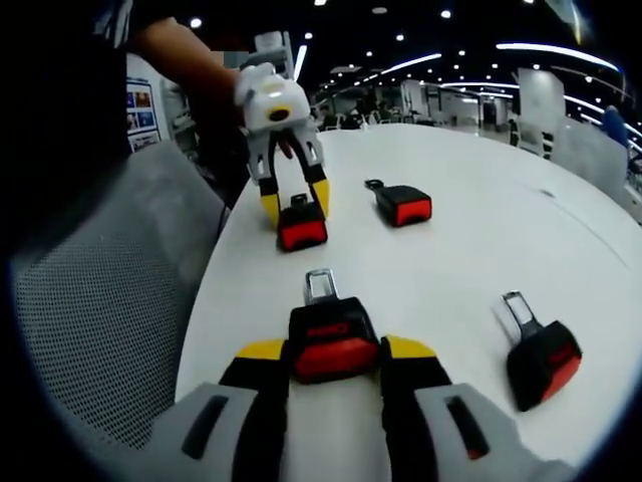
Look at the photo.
Input: Tell me the distance from the viewpoint to pixel <433, 165>. (Unit: m) Round it. Number only.
Output: 0.42
Input: How much distance separates the camera from pixel <391, 113>? (Unit: m) Round it. Number only.
Output: 4.75
Input: quick check: pixel <286, 340> or pixel <325, 299> closer to cam?
Output: pixel <286, 340>
Input: From where this photo was taken, how far away is pixel <284, 116>? (Unit: m) Round it. Number only.
Output: 0.19
